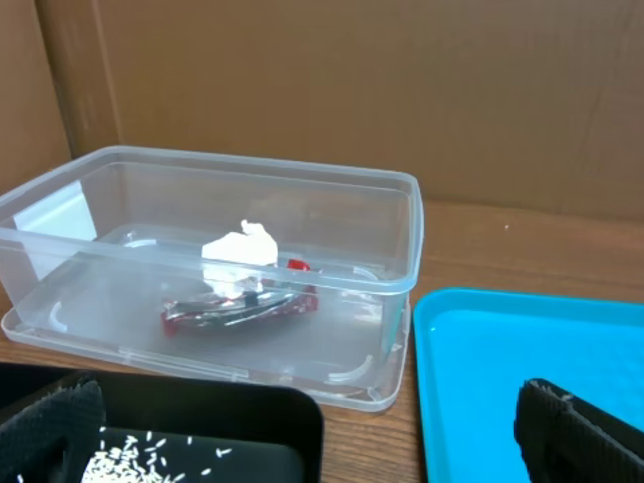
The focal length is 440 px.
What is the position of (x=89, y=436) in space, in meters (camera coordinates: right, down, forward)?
(-0.049, 0.041, 0.089)

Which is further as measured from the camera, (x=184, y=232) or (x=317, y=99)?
(x=317, y=99)

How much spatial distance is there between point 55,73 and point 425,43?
545 mm

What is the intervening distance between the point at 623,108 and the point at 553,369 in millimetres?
364

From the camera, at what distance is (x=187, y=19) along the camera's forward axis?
0.572 meters

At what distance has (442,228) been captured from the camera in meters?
0.528

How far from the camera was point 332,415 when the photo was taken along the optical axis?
0.294 meters

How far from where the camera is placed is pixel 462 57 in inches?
20.76

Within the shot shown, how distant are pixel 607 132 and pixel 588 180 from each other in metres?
0.063

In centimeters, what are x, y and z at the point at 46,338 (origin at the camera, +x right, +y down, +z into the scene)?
(-22.0, 7.8, 33.9)

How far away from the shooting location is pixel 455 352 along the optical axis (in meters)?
0.348

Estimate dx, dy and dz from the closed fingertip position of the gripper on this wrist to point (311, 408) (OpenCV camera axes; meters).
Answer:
(-0.003, 0.063, 0.156)

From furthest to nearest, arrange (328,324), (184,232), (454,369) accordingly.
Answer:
(184,232)
(454,369)
(328,324)

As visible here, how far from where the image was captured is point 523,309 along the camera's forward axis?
390mm

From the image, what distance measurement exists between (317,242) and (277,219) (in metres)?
0.048

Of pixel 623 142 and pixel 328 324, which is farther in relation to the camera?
pixel 623 142

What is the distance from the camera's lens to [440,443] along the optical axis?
10.80 inches

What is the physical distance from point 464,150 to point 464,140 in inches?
0.57

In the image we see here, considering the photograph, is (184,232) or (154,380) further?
(184,232)

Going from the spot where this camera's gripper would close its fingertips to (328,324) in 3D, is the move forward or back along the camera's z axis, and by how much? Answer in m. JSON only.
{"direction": "forward", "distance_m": 0.191}

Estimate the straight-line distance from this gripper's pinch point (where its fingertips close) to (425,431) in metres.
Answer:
0.207

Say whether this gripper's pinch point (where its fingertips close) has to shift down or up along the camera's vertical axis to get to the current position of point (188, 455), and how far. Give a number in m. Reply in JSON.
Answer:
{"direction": "down", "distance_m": 0.097}

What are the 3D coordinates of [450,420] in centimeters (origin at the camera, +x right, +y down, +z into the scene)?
(8.6, 12.0, 29.3)

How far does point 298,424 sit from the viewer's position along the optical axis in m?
0.261

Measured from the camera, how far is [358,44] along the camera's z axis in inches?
21.44

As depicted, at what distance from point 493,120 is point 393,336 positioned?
0.384 metres

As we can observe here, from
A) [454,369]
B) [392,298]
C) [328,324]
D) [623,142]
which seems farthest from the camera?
[623,142]
